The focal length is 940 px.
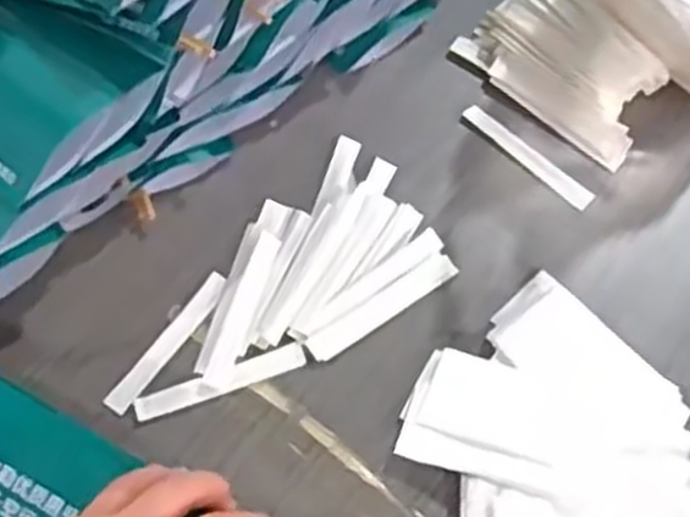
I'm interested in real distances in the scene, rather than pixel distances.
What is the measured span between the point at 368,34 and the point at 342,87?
3.8 centimetres

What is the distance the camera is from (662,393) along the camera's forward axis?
491 mm

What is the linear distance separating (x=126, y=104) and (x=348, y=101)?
14.6 cm

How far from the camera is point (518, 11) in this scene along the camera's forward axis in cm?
57.9

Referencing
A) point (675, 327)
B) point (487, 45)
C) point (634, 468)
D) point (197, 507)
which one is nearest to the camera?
point (197, 507)

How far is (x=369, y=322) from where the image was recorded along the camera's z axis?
50.8 cm

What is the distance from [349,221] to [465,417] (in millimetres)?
128

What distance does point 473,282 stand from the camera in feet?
1.72

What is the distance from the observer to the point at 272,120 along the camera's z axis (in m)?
0.56

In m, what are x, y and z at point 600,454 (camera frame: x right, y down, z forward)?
(0.126, 0.097, 0.464)

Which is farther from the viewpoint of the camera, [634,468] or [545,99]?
[545,99]

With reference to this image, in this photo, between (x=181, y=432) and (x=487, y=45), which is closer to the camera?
(x=181, y=432)

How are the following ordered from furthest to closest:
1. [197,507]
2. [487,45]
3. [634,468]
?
1. [487,45]
2. [634,468]
3. [197,507]

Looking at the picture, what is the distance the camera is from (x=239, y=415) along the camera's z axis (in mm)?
489

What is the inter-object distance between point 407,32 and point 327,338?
20.8 centimetres

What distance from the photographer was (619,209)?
547 millimetres

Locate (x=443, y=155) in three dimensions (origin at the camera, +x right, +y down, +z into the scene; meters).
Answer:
(0.058, -0.061, 0.554)

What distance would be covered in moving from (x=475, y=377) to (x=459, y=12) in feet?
0.80

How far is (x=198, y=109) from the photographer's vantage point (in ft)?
1.69

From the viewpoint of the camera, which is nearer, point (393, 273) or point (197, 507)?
point (197, 507)

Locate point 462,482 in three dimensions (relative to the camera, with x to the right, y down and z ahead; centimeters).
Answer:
(5.8, 11.2, 46.9)

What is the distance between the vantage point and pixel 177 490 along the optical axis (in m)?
0.41

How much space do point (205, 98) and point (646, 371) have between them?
0.28 meters
